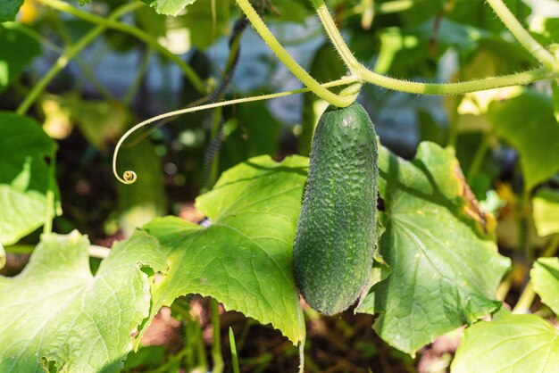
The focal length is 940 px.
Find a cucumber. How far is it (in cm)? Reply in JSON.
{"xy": [337, 212], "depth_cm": 48.8}
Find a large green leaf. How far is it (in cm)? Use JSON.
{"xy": [432, 252], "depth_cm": 56.4}
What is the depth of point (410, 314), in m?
0.554
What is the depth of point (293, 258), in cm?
51.9
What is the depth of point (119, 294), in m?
0.512
